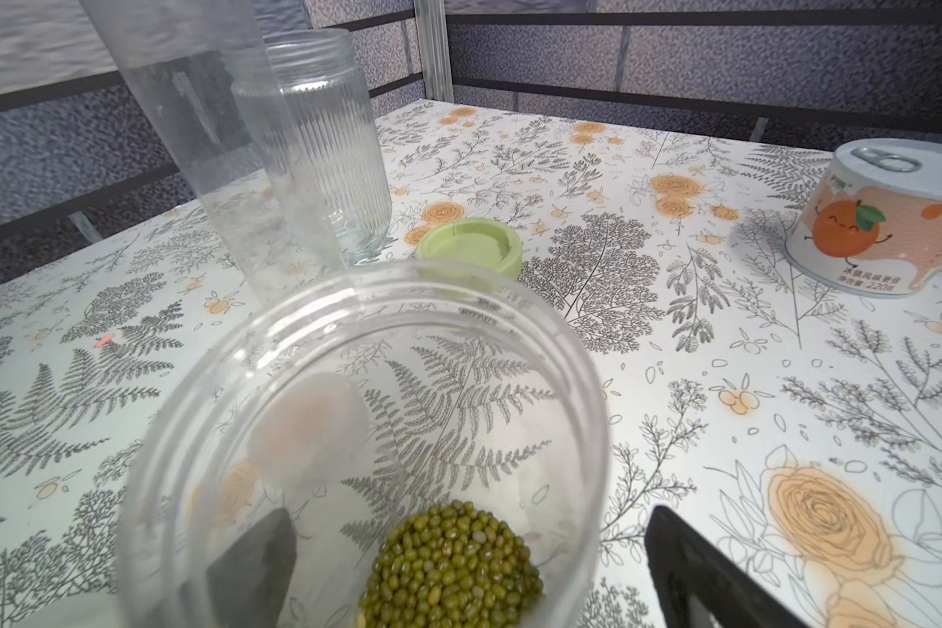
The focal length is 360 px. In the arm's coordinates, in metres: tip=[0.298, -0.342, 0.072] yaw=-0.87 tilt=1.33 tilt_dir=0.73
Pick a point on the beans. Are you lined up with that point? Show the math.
Beans: pixel (452, 567)
Going straight down, the gripper lands at: (477, 574)
Gap right in the picture ≈ -0.009 m
Gap up in the picture ≈ 0.002 m
Picture right, in the arm's axes = (cos(yaw), sin(yaw)) = (cos(-0.87), sin(-0.87)) = (0.645, -0.764)
Picture up, in the arm's axes = (-sin(yaw), cos(yaw)) = (0.764, 0.645)
Move = gap right × picture right + gap up × picture up = -0.009 × (0.645, -0.764) + 0.002 × (0.764, 0.645) = (-0.004, 0.008) m
New position = tip + move = (0.298, -0.342) + (-0.004, 0.008) = (0.294, -0.334) m
Distance to move = √((-0.004)² + 0.008²) = 0.009 m
Lined up (within 0.02 m)? 0.009 < 0.02, so yes
